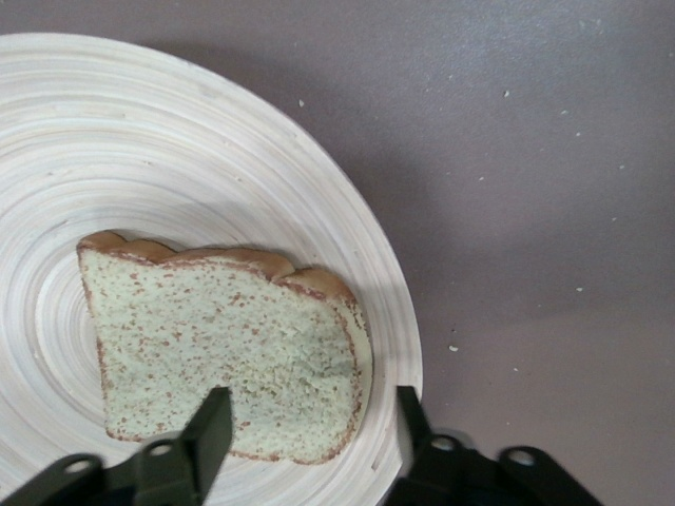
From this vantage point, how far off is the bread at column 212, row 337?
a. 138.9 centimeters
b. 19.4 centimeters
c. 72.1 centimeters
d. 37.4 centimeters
b. 19.4 centimeters
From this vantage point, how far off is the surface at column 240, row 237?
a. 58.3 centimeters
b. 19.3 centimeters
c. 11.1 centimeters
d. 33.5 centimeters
b. 19.3 centimeters
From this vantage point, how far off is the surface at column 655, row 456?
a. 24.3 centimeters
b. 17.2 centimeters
a. 24.3 centimeters
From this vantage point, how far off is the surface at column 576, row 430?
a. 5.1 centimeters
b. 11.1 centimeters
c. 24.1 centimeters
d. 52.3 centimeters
c. 24.1 centimeters
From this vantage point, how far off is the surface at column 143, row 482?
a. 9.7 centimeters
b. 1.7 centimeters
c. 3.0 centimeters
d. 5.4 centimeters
a. 9.7 centimeters
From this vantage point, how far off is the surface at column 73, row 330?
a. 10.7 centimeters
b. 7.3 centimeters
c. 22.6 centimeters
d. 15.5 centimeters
c. 22.6 centimeters
